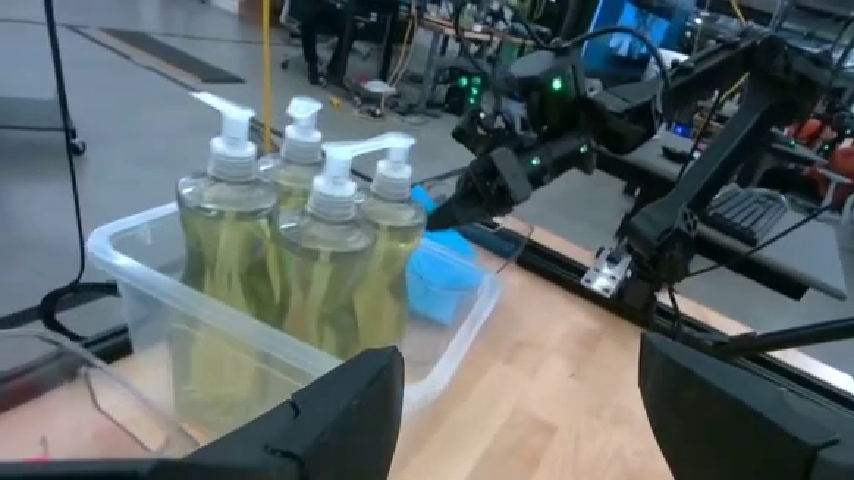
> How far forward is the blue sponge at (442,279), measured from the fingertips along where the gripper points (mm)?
roughly 310 mm
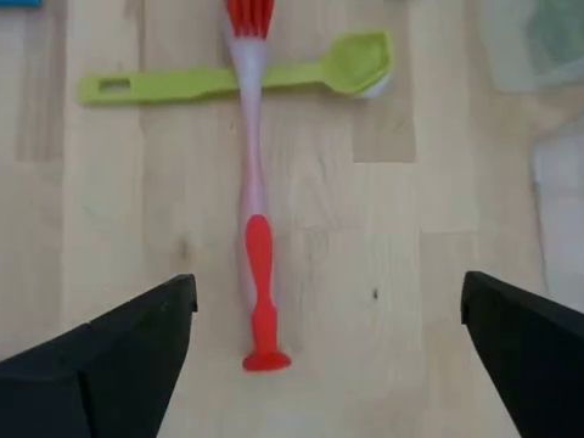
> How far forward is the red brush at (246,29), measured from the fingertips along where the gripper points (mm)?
roughly 160 mm
